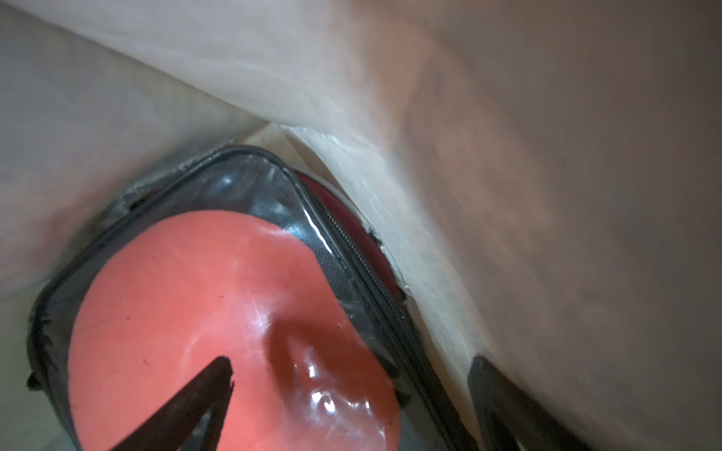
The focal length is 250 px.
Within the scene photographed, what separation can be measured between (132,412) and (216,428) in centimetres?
7.3

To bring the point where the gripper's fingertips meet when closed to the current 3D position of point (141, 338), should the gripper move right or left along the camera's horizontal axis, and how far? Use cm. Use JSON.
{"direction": "left", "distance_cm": 10.3}

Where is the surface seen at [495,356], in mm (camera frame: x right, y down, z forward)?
(51, 42, 87)

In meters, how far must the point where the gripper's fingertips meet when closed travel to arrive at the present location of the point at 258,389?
0.052

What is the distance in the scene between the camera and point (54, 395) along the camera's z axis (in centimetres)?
12.6

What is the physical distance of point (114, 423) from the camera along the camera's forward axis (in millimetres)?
120

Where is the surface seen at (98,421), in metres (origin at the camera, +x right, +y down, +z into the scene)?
(-0.120, 0.088, 0.121)

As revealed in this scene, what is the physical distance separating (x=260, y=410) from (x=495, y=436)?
9.6 cm

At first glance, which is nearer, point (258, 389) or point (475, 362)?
point (475, 362)

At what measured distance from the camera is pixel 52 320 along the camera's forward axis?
131 millimetres

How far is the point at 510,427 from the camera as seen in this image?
2.96 inches

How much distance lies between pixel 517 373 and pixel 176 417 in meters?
0.099

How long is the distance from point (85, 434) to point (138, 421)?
0.092ft

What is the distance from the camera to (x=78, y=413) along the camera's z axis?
122 mm

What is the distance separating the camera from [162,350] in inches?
4.82

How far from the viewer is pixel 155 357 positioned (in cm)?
12.2

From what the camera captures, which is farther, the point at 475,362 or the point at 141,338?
the point at 141,338

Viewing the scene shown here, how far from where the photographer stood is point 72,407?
123 millimetres

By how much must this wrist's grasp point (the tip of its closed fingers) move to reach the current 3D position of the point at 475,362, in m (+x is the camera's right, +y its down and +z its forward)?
(0.046, -0.003, -0.003)

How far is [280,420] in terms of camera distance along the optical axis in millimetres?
115

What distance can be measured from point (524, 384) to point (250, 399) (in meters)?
0.111

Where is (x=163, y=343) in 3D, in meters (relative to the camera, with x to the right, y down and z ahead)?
(-0.091, 0.054, 0.123)

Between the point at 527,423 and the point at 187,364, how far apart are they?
136 millimetres
